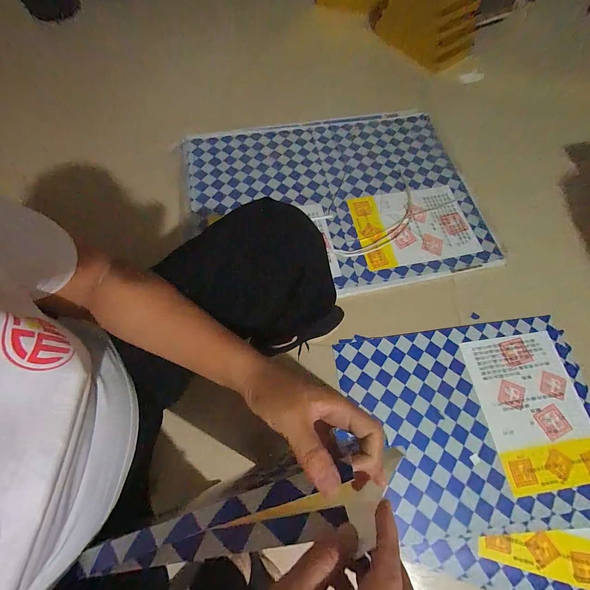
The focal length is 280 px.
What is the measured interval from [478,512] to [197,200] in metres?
1.120

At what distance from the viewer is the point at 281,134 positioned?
1.039 metres

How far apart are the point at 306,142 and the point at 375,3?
722 mm

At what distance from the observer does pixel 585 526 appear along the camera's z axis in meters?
0.639

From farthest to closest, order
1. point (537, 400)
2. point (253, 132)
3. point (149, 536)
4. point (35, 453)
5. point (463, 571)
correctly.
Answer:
1. point (253, 132)
2. point (537, 400)
3. point (463, 571)
4. point (149, 536)
5. point (35, 453)

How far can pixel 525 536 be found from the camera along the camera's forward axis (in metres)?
0.627

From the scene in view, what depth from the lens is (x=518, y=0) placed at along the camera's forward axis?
117.5cm

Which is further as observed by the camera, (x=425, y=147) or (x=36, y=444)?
(x=425, y=147)

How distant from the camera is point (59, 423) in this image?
0.209m

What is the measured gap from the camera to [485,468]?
675 millimetres

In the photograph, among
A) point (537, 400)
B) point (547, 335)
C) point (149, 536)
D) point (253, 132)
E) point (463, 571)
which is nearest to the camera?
point (149, 536)

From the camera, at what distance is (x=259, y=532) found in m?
0.238

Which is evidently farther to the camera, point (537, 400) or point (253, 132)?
point (253, 132)

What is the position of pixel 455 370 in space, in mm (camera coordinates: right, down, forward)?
(431, 203, 756)

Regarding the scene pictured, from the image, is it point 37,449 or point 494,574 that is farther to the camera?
point 494,574

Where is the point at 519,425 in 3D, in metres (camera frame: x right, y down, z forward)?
(0.568, 0.330, 0.715)

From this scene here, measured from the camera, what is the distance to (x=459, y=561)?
0.606m

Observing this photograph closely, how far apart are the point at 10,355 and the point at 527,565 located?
973mm

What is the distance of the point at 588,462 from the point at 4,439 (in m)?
1.080

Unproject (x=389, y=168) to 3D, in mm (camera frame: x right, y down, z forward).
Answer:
(336, -447, 1002)

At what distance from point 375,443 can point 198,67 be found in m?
1.362

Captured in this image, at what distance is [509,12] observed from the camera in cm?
119.8

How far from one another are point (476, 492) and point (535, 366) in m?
0.370
